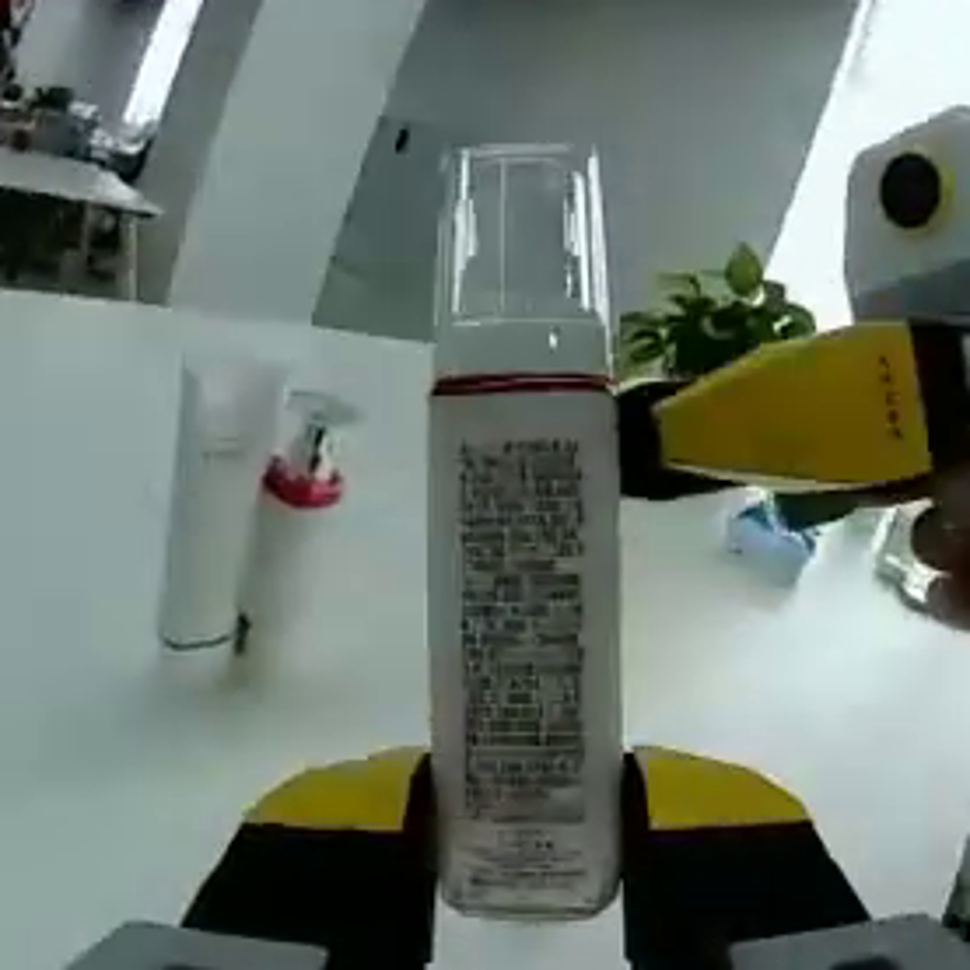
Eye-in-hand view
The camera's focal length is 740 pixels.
<question>check: width of the upright pump bottle < 0.62 inches?</question>
<answer>No</answer>
<question>Which one's nearer, the upright pump bottle or the tube?</question>
<answer>The upright pump bottle is in front.</answer>
<question>What is the distance between the upright pump bottle seen at (523,576) and the tube seen at (211,509), measured point to point?</question>
<answer>Straight line: 11 inches.</answer>
